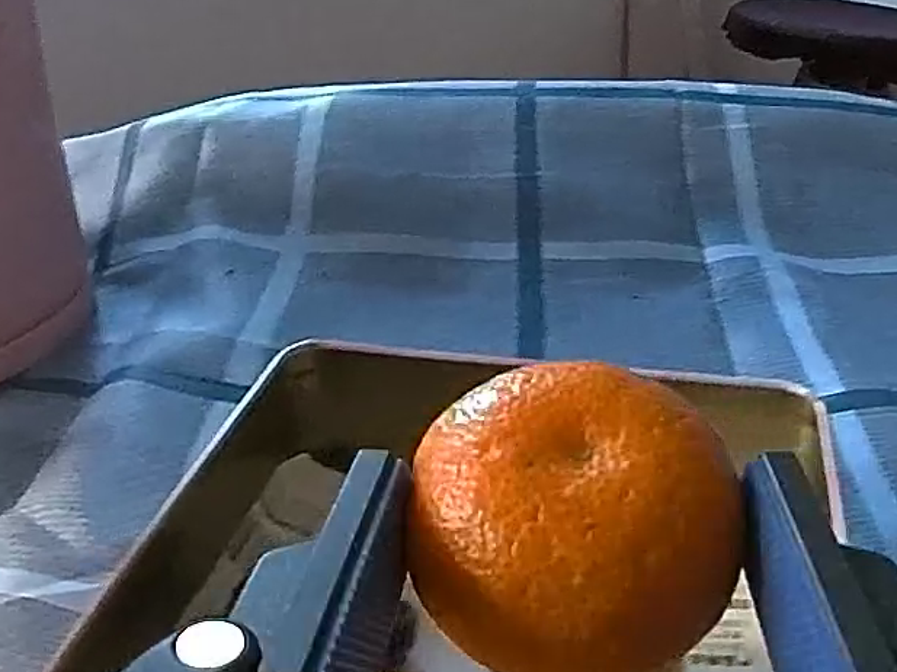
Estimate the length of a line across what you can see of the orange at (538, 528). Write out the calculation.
Actual size ≈ 4.3 cm
Opposite edges: (409, 528), (743, 528)
Size in pixels = 743 − 409 = 334 px
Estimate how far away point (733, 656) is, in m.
0.20
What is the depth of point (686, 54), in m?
2.54
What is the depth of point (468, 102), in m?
0.44
